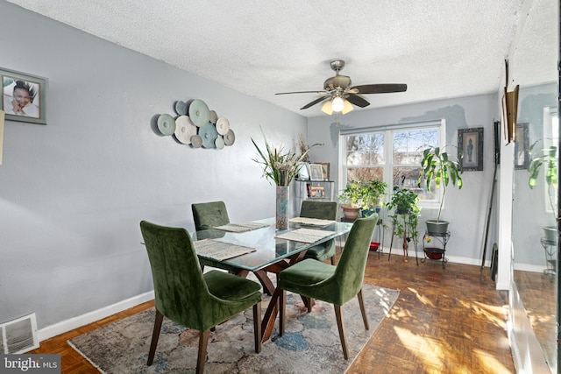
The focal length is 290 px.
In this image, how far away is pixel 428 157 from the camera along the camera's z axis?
3736 millimetres

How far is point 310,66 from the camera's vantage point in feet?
9.38

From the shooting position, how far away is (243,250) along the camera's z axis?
1766mm

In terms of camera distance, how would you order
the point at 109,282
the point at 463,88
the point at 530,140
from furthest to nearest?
the point at 463,88 > the point at 109,282 > the point at 530,140

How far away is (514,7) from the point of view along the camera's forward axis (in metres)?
1.88

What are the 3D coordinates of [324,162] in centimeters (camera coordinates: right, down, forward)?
(78, -43, 509)

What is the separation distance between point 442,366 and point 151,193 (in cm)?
262

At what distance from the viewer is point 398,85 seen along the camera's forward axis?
2449mm

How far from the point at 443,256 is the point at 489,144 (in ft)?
5.22

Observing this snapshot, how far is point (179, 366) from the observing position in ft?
5.70

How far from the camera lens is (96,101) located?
7.66 ft

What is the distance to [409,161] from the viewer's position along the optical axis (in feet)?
14.6

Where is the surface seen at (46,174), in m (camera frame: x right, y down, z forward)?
(-1.66, -0.09, 2.05)

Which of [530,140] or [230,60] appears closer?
[530,140]

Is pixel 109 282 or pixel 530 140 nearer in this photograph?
pixel 530 140

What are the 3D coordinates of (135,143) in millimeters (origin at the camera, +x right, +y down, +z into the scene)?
(-1304, -394, 2596)

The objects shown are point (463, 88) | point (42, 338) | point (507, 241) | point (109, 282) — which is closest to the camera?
point (42, 338)

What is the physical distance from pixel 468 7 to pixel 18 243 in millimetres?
3357

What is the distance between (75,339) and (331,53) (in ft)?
9.88

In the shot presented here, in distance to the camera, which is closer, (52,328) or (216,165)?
(52,328)

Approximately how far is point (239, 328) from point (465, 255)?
334 cm

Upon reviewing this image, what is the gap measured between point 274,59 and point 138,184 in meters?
1.71

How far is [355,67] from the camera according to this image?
2.88 meters
